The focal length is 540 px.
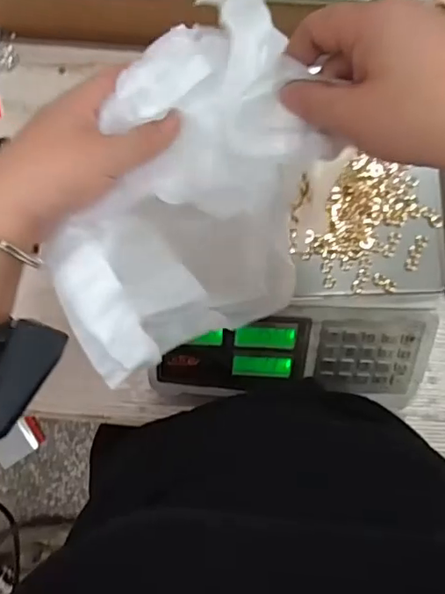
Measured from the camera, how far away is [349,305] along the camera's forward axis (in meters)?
0.51

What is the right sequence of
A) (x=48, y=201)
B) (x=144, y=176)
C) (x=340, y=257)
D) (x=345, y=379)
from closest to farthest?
(x=48, y=201) → (x=144, y=176) → (x=340, y=257) → (x=345, y=379)

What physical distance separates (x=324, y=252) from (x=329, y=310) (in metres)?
0.06

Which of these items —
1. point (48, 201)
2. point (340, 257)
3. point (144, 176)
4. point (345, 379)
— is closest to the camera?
point (48, 201)

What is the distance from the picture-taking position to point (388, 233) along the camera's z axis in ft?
1.64

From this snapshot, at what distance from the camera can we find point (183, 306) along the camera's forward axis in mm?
359

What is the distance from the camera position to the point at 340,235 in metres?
0.50

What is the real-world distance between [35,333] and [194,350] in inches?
10.45

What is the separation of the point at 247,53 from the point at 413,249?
0.23m

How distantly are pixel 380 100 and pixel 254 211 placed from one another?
0.11 metres

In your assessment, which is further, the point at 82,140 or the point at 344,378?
the point at 344,378

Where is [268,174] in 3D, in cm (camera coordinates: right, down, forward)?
(2.8, -7.8, 34.1)

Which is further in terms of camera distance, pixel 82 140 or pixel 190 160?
pixel 190 160

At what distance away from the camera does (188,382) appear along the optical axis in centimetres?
55.2

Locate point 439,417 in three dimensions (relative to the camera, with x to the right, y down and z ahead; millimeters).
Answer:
(231, 129, 604)

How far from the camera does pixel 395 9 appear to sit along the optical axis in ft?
0.86

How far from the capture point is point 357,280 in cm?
49.9

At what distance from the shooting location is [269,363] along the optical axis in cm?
55.4

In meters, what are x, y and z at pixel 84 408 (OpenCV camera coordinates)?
(-0.150, 0.120, 0.575)

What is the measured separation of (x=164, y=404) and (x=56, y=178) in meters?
0.34

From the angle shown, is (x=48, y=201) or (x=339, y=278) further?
(x=339, y=278)

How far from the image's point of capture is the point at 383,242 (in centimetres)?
49.8

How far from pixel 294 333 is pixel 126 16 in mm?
366
